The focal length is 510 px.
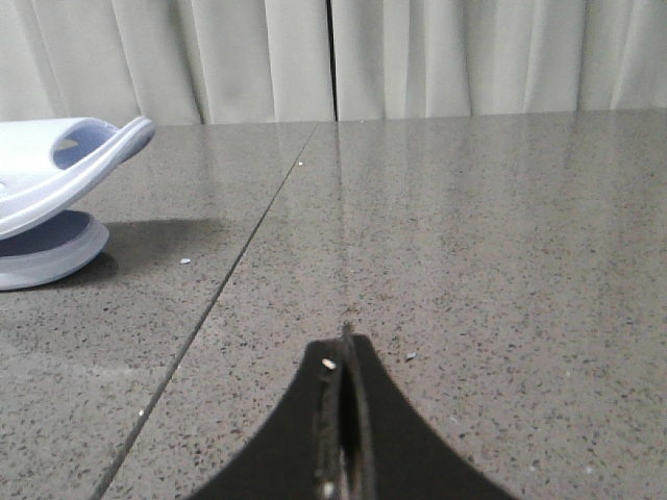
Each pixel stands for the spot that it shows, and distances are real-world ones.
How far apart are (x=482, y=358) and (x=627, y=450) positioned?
0.069m

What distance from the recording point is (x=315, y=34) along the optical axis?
2.260 ft

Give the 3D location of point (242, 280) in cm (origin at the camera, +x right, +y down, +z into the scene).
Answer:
(-5.7, 2.8, 33.2)

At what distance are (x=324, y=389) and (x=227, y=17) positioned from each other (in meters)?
0.707

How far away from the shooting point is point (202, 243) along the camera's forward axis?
1.270 ft

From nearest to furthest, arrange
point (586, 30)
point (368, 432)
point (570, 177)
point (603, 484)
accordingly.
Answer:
point (368, 432), point (603, 484), point (570, 177), point (586, 30)

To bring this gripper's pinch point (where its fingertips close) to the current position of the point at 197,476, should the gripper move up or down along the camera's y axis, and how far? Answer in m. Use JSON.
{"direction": "down", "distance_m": 0.059}

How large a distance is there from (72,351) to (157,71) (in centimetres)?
55.6

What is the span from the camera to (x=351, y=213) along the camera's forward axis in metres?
0.423

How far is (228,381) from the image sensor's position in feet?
0.805

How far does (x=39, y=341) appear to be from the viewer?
288 millimetres

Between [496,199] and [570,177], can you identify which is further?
[570,177]

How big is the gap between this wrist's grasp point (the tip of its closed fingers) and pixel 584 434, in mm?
138

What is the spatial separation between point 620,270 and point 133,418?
0.929 ft

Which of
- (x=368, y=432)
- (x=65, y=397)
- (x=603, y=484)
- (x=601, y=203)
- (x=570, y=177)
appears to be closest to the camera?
(x=368, y=432)

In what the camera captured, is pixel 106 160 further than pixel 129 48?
No

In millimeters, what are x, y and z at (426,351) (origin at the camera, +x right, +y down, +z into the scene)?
(48, 56, 255)

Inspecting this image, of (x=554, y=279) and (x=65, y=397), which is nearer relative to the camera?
(x=65, y=397)

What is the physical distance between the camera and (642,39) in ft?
2.131

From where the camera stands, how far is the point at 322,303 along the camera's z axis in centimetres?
30.1

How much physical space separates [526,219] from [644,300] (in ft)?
0.391

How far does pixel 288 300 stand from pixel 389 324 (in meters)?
0.065

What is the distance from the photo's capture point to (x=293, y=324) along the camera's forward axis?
0.284m

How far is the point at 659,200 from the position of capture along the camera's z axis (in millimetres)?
406

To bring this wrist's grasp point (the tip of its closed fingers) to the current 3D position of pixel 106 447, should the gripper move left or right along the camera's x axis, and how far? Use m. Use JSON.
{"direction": "left", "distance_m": 0.095}

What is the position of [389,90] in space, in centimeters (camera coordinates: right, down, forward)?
(8.3, -20.7, 72.1)

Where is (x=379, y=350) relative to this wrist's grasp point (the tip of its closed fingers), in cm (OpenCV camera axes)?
(2.2, 2.5, 14.2)
